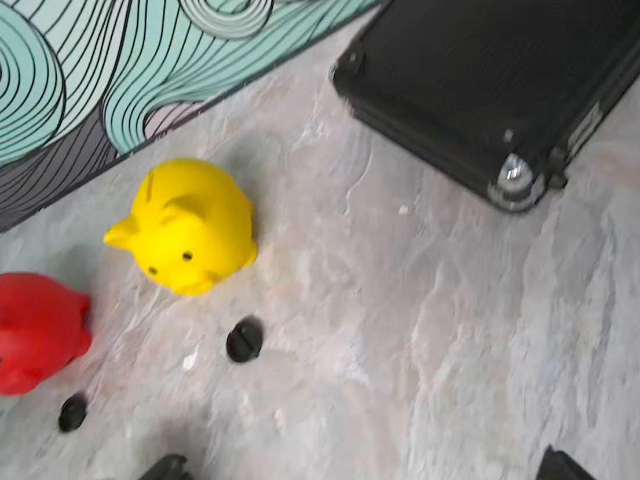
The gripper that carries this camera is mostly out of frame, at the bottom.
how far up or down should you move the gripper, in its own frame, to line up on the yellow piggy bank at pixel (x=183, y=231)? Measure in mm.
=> 45 mm down
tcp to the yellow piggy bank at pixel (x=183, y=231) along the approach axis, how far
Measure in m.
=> about 0.238 m
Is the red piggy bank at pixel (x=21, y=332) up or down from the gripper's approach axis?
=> down
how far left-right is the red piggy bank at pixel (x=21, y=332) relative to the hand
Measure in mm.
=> 332 mm left
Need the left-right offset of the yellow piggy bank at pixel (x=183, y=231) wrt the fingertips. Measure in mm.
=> 146 mm left
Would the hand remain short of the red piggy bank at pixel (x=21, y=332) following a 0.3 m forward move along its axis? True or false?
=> false
